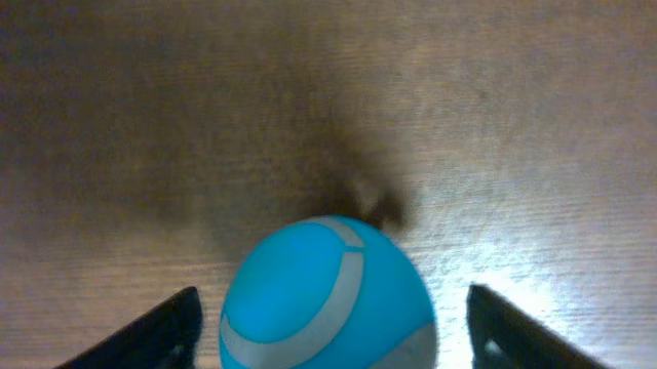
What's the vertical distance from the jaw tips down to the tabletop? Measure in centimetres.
The tips are 3.0 centimetres up.
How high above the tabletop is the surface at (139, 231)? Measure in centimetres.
It's 0.0 centimetres up.
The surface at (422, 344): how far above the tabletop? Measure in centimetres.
Its height is 5.1 centimetres.
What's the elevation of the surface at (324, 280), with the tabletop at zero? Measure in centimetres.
Its height is 5.1 centimetres.
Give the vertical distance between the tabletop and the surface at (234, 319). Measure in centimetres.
Its height is 4.9 centimetres.
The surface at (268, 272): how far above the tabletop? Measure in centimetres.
It's 4.7 centimetres up.
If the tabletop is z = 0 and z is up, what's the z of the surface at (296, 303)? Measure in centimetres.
Its height is 5.3 centimetres.
